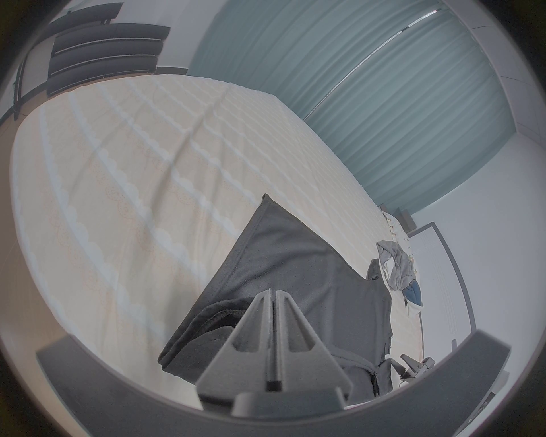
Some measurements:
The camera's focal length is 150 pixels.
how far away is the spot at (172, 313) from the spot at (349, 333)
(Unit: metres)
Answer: 0.320 metres
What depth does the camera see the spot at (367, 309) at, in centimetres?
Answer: 31.6 centimetres
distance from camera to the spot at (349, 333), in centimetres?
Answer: 23.7 centimetres
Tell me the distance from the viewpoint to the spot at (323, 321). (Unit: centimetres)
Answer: 21.6 centimetres
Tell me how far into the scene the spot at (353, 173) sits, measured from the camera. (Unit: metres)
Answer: 1.419 metres
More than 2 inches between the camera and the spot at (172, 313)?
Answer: Yes
